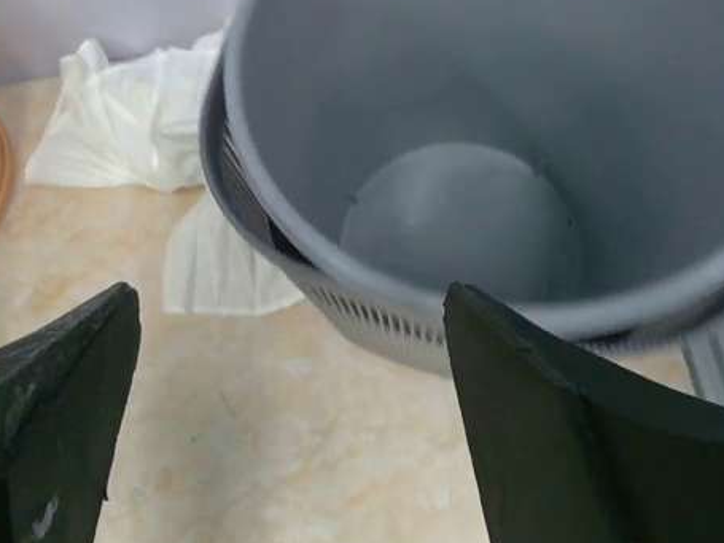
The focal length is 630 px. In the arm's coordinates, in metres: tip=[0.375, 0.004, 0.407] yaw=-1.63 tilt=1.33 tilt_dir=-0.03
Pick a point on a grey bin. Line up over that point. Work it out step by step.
Grey bin: pixel (503, 222)
Where the gripper would land: (363, 445)
Offset right in the image ≈ 0.124 m
Offset up in the image ≈ 0.168 m
Image right, in the arm's axes = (cos(yaw), sin(yaw)) = (cos(-1.63), sin(-1.63)) = (-0.059, -0.998)
Image up, in the arm's axes = (-sin(yaw), cos(yaw)) = (0.998, -0.059)
Move = offset right × image right + offset up × image up = 0.124 × (-0.059, -0.998) + 0.168 × (0.998, -0.059) = (0.160, -0.134) m
New position = tip + move = (0.375, 0.004) + (0.160, -0.134) = (0.535, -0.130) m
Distance to move = √(0.160² + (-0.134)²) = 0.209 m
Lined up already (within 0.02 m)? 0.209 ≥ 0.02, so no
